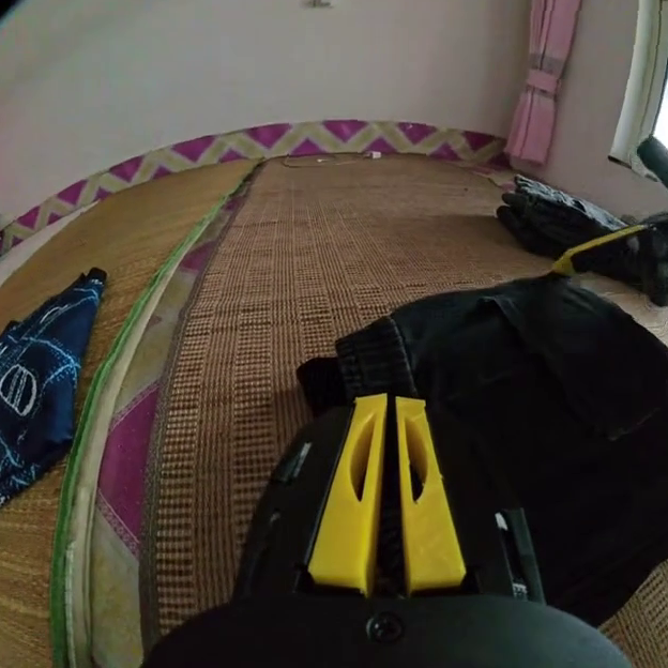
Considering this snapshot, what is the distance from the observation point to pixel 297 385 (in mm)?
269

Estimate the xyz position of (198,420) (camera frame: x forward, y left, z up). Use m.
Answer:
(0.246, 0.120, -0.069)

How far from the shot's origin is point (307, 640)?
0.04m

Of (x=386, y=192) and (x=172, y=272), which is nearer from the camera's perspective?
(x=172, y=272)

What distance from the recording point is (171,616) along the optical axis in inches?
4.94

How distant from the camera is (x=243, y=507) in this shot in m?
0.19

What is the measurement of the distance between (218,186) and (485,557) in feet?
3.85

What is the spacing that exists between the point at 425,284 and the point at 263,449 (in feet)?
0.97

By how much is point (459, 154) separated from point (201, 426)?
2137 mm

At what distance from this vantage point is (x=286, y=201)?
2.509ft

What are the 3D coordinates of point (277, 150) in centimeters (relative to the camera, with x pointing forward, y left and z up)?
(161.0, 35.7, 105.5)

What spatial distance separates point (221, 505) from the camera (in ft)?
0.61

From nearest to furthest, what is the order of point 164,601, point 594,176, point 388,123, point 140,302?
point 164,601, point 140,302, point 594,176, point 388,123

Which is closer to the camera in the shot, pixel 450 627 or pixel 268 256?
pixel 450 627

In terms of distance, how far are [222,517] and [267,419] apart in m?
0.09

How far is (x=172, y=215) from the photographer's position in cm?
74.7

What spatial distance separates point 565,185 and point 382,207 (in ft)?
4.60

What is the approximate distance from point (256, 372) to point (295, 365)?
0.04m

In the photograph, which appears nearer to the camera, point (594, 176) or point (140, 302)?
point (140, 302)

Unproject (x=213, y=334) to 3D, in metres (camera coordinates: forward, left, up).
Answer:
(0.331, 0.134, 0.003)

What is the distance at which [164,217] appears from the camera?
2.452 feet

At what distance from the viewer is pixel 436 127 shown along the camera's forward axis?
5.312 feet

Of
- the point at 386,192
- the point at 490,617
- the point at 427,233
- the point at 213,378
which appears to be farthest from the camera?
the point at 386,192
